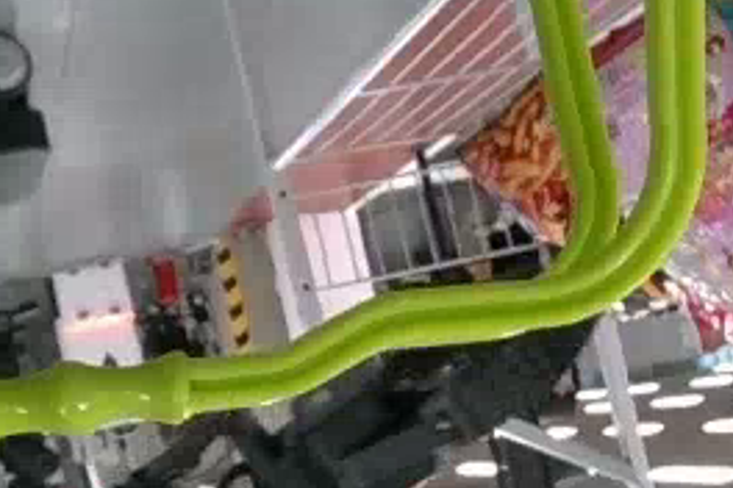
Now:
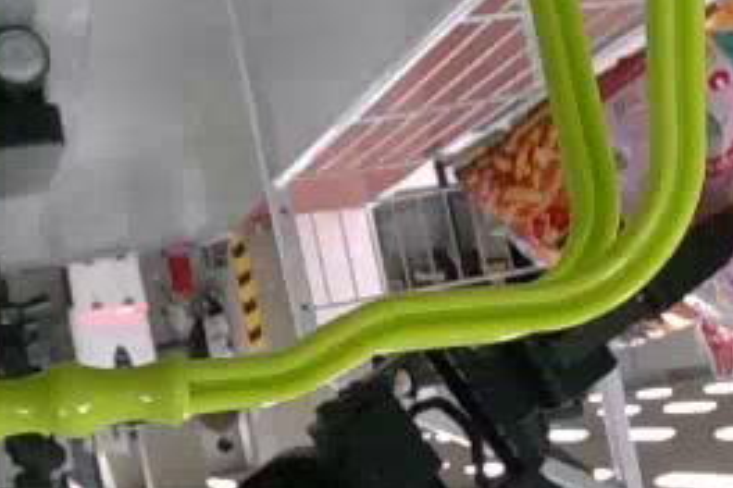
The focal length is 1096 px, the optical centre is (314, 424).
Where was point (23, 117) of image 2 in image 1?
[7, 124]
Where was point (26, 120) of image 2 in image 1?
[10, 127]
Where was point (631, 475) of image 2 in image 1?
[636, 450]
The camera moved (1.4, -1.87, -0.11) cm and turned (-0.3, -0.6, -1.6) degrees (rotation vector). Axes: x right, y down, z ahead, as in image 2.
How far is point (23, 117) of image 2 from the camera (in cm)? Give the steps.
Match in image 1: (7, 124)
Lens distortion: small
With the camera's turn undone = (7, 124) rotated by (0.3, 0.6, 1.6) degrees = (27, 110)
Disparity in y = 110 − 117 = -7 px, too small to triangulate
Estimated depth ≈ 273.2 cm
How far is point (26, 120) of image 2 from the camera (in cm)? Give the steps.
Match in image 1: (10, 127)
Lens distortion: small
With the camera's turn undone = (10, 127) rotated by (0.3, 0.6, 1.6) degrees = (30, 113)
Disparity in y = 113 − 120 = -7 px, too small to triangulate
Estimated depth ≈ 273.5 cm
